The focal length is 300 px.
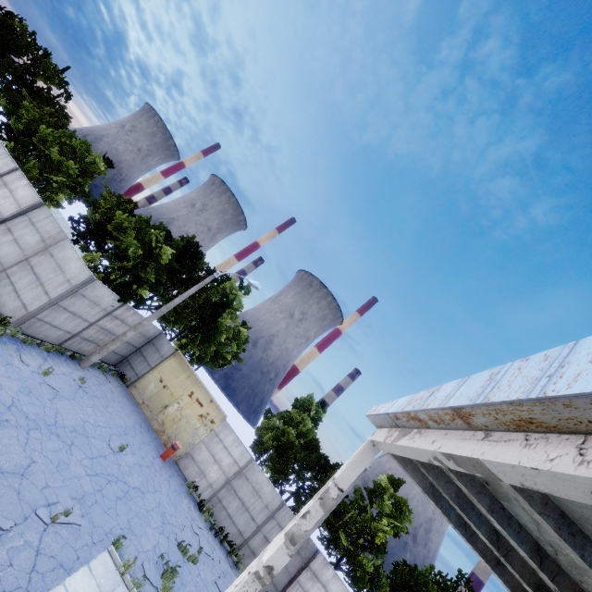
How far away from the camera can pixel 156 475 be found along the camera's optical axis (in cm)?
1494

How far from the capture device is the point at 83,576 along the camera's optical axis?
25.3 feet

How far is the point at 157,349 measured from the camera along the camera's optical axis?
2073cm

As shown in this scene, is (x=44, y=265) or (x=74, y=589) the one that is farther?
(x=44, y=265)

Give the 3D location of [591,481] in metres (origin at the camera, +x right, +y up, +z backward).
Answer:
(2.13, -1.33, -2.13)

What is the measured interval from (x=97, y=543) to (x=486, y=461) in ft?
36.9

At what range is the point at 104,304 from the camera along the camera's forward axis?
15141mm

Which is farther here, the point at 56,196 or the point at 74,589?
the point at 56,196

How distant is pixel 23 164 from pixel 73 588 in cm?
2090

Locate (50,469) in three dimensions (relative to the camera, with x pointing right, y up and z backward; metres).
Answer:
(-7.62, -5.38, -9.18)

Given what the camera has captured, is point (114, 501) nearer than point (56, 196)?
Yes

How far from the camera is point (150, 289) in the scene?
690 inches

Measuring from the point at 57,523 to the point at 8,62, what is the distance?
32.0 metres

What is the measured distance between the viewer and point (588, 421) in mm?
2336

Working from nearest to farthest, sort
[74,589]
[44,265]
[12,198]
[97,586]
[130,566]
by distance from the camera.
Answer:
[74,589], [97,586], [130,566], [44,265], [12,198]

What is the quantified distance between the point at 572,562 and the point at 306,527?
174 inches

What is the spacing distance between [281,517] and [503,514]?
629 inches

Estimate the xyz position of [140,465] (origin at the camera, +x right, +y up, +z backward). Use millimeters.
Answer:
(-7462, -8127, -14172)

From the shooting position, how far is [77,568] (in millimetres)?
7715

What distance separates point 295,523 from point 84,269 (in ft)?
44.2

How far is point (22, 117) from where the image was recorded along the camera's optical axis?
18484mm

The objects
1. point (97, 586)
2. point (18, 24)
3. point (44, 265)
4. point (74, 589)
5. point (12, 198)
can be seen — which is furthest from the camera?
point (18, 24)

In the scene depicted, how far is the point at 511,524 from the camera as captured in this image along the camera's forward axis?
480cm
